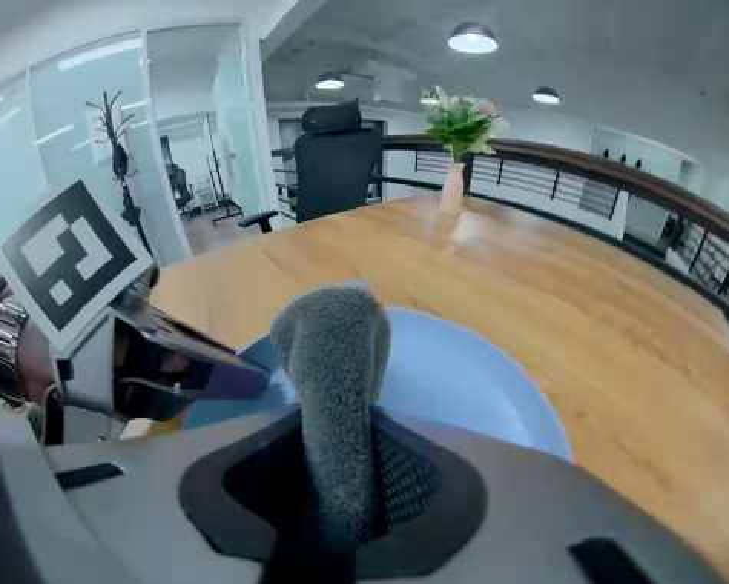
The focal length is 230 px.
**Question:** Are the camera and the surface at (237, 231) less than 200in apart?
**Answer:** Yes

**Question:** Given the surface at (554, 225) and the surface at (247, 329), return the one closer to the camera. Answer in a sentence.
**Answer:** Pretty sure it's the surface at (247, 329).

**Question:** Can you tell how far the surface at (327, 132) is from the camera in inches? Tell me briefly.
**Answer:** Approximately 41.3in.

**Question:** Is the surface at (547, 332) out past 21in from the camera?
**Answer:** No

**Question:** how far is it the surface at (430, 340) to the surface at (247, 329)
[inches] Tell me briefly.
**Answer:** About 7.7in apart.

**Question:** depth from camera for the surface at (286, 255)
[inches] Tell me briefly.
**Answer:** 15.2in, roughly.

